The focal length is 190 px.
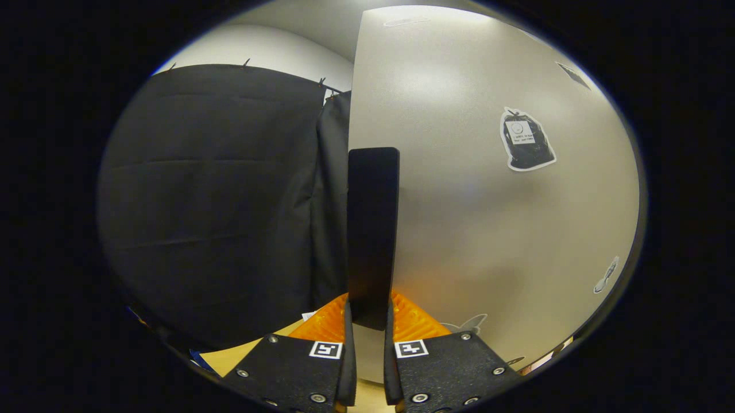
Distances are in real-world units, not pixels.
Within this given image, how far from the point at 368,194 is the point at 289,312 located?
35.30 inches

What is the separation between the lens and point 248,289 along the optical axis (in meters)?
0.58

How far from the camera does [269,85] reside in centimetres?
56.2

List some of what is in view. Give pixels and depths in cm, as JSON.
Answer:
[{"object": "tall black handle bar", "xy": [372, 229], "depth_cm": 11.3}, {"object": "cabinet door", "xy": [488, 229], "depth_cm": 11.2}]

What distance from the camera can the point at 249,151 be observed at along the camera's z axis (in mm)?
580

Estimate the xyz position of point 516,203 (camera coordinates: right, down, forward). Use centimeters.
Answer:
(10.5, -0.6, 9.9)

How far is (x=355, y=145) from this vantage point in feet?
0.51

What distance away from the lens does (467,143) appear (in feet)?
0.36

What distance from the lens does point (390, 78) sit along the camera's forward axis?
0.13 meters

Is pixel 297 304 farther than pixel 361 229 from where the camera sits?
Yes

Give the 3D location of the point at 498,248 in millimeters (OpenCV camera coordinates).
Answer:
(96, 32, 109)

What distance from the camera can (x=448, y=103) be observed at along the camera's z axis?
11.1cm

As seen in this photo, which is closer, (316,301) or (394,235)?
(394,235)

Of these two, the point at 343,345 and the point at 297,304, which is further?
the point at 297,304

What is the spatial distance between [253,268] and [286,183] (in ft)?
1.41

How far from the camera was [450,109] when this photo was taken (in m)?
0.11

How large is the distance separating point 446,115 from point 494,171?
0.06m

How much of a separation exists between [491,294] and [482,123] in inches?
6.09
